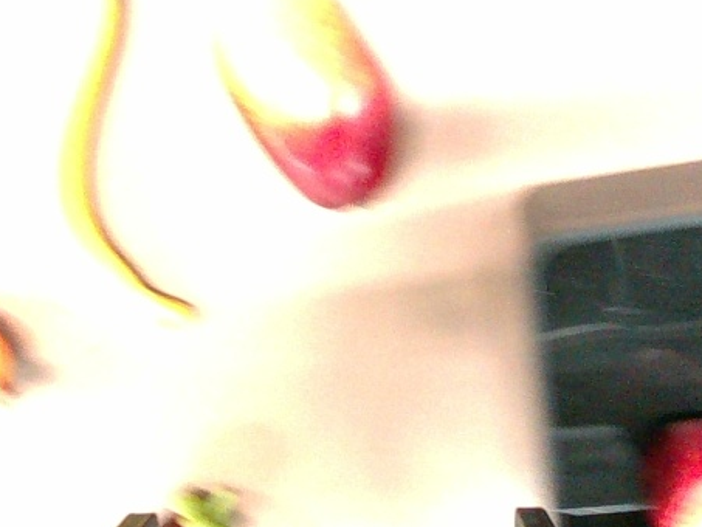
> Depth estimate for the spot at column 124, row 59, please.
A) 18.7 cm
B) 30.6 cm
B)
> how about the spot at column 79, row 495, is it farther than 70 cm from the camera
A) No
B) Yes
A)
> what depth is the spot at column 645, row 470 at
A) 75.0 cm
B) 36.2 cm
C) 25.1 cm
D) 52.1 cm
B)
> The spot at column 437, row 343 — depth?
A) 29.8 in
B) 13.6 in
B)
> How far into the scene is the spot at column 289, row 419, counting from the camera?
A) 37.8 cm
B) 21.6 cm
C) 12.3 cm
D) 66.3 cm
A)
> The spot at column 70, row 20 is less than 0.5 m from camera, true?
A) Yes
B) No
A)
